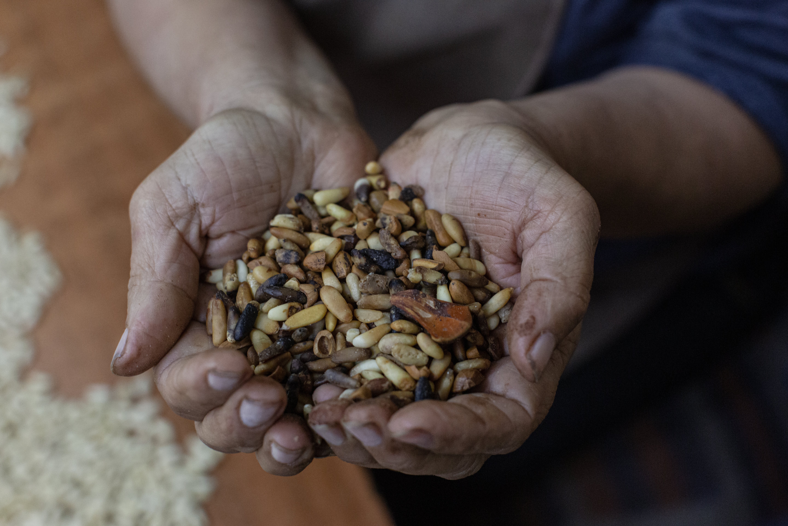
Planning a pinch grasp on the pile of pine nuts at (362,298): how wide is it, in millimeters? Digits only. 115
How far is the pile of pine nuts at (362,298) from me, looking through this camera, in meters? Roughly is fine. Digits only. 0.28
